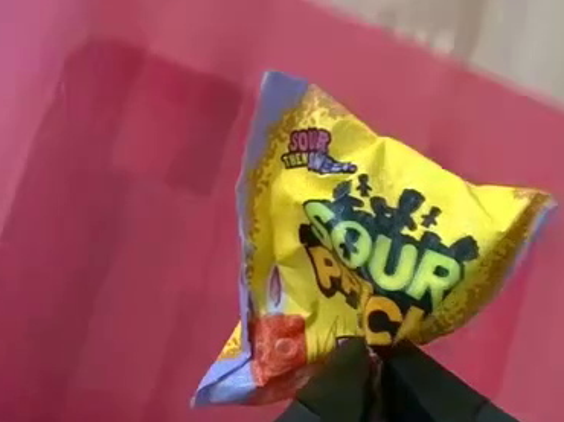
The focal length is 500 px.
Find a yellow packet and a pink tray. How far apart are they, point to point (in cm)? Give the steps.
Yellow packet: at (384, 242), depth ≈ 9.8 cm
Pink tray: at (43, 232), depth ≈ 20.4 cm
Difference across the image ≈ 13.2 cm
Depth difference = 20.4 − 9.8 = 10.6 cm
Total distance = √(difference across the image² + depth difference²) = √(13.2² + 10.6²) = 16.9 cm
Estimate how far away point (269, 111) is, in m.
0.111
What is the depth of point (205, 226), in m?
0.218
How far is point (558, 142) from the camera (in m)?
0.258
